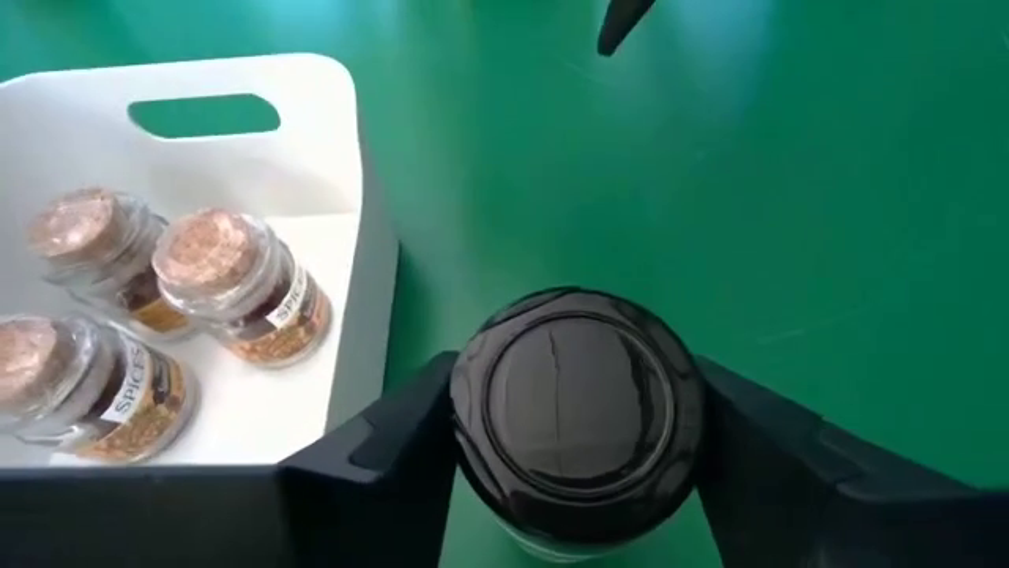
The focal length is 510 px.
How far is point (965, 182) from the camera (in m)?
0.22
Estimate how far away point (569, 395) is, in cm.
8.4
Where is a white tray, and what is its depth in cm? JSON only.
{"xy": [286, 174], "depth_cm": 21.6}
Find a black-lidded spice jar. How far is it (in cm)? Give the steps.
Position in the image: (579, 388)
Edges: (510, 307), (648, 529)
Size in pixels = √((648 − 510)² + (529 − 307)²) = 261 px
Physical size ≈ 4.2 cm
Depth = focal length × physical size ÷ size in pixels = 510 × 4.2 ÷ 261 = 8.2 cm
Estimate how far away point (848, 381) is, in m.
0.18
